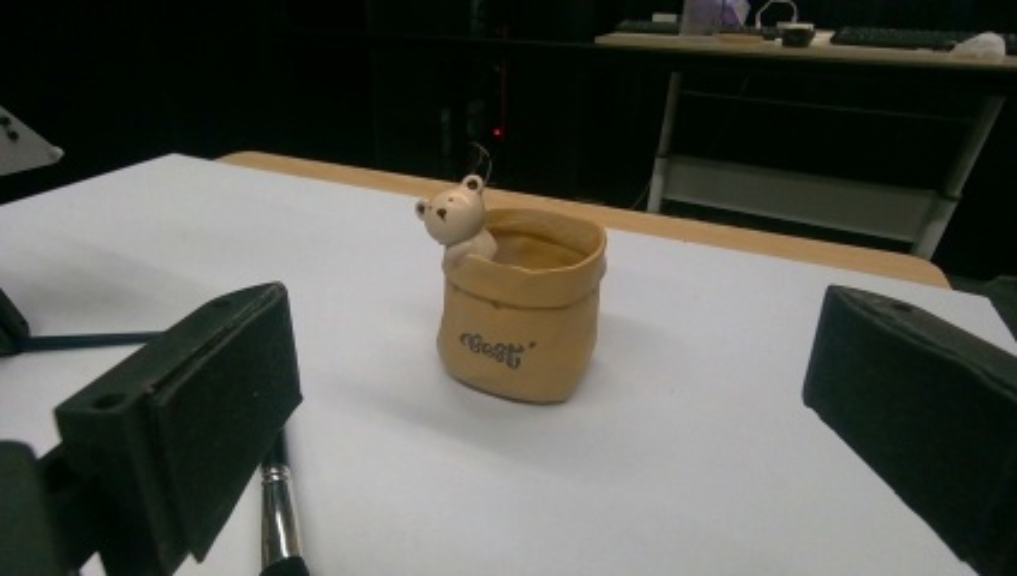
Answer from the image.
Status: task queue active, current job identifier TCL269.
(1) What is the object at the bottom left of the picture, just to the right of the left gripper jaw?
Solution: It is a brush with a shiny metal ferrule and dark bristles.
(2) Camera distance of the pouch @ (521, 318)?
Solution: 0.231 meters
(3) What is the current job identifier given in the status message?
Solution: The current job identifier is TCL269.
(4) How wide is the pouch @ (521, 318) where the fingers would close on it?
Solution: 0.073 meters
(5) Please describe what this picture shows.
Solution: The picture shows a tan, sack-shaped container with a small bear figure on its rim, standing on a white surface between two dark gripper jaws, with brushes to the left and another desk in the dark background.
